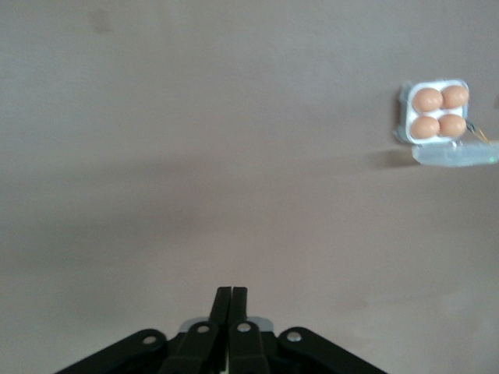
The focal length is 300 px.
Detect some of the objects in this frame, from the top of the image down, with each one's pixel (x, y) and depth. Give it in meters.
brown egg: [453, 96]; 0.479 m
brown egg: [428, 99]; 0.476 m
clear plastic egg carton: [433, 114]; 0.503 m
brown egg: [451, 125]; 0.492 m
brown egg: [423, 127]; 0.491 m

